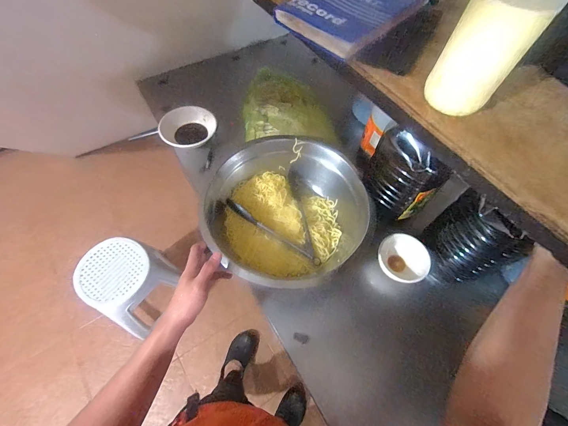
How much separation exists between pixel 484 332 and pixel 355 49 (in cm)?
42.1

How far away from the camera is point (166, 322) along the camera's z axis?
1.337 feet

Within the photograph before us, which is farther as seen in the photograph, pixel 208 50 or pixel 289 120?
pixel 208 50

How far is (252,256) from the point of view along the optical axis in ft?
1.85

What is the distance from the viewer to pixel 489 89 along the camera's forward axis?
0.959 ft

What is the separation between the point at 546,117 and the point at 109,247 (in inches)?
50.98

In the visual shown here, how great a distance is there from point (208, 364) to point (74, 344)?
2.189ft

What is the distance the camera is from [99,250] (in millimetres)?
1089

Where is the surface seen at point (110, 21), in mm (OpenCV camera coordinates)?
(-441, -487, 703)

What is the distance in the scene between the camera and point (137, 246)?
1123mm

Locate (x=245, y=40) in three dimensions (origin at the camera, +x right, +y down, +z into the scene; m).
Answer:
(-0.133, -0.598, 0.955)

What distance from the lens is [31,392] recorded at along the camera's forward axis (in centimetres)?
129.2

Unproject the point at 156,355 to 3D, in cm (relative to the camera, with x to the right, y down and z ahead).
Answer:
(-18.4, 20.6, 39.9)

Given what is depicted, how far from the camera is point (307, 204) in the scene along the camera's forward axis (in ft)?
2.15

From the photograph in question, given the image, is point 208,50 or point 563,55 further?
point 208,50

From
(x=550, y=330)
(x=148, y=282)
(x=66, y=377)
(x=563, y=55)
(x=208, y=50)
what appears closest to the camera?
(x=550, y=330)

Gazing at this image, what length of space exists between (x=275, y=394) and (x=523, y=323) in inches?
48.81

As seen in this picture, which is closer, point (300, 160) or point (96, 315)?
point (300, 160)

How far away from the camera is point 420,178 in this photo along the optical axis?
0.50 metres

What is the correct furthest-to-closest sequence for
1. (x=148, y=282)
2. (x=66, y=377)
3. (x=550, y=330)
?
1. (x=66, y=377)
2. (x=148, y=282)
3. (x=550, y=330)

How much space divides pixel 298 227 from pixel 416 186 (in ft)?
0.81

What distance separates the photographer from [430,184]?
50.5cm

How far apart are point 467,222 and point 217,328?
1335mm
